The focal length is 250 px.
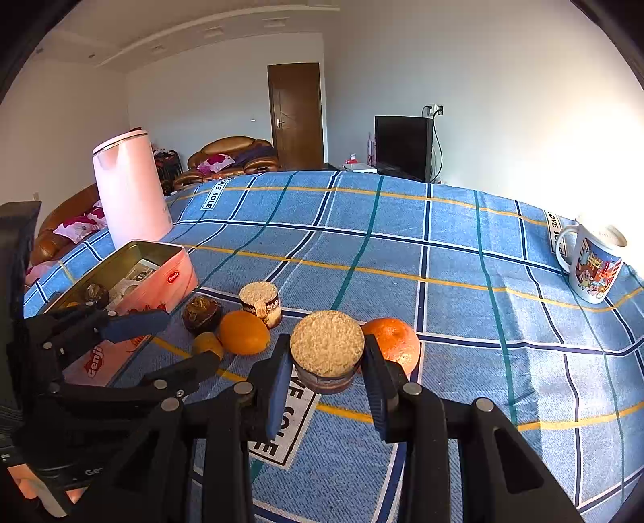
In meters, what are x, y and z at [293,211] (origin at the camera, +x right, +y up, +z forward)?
(-0.049, 0.101, 0.371)

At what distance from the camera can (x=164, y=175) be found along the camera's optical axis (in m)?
2.982

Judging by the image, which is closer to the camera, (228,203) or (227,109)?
(228,203)

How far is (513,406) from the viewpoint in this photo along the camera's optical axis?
0.118m

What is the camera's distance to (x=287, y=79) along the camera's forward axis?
3.144m

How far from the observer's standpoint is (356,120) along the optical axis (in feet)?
8.434

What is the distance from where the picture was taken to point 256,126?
11.354ft

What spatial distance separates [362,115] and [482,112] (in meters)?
1.779

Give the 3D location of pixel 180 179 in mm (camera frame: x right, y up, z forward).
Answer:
(-2036, 1384, 2867)

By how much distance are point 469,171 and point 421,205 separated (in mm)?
1226

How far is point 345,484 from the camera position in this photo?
0.101 meters

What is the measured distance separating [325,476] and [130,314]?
0.528 ft

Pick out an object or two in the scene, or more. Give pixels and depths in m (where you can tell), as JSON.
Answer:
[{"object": "orange", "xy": [396, 342], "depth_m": 0.145}, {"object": "pink kettle", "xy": [129, 189], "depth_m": 0.306}, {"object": "blue checked cloth", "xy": [443, 261], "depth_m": 0.270}, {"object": "printed mug", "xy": [595, 265]}]

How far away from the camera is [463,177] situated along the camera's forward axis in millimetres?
1243

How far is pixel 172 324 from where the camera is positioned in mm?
208

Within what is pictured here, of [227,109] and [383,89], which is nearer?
[383,89]

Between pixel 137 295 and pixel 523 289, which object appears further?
pixel 523 289

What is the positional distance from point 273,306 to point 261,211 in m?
0.237
